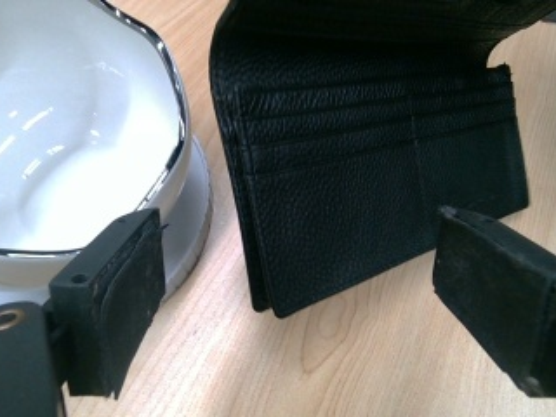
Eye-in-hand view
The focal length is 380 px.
### Quick one: depth of the bowl at 21,131 in centimetres?
Roughly 20.2 centimeters

### Is the separation between pixel 119,259 and the camera under 5 centimeters? True or false?
False

### Pick the nearer of pixel 72,336 and pixel 146,214.
Pixel 72,336

### Checking: how far is pixel 355,245 from my camera right now in centimetres?
Roughly 16.9 centimeters

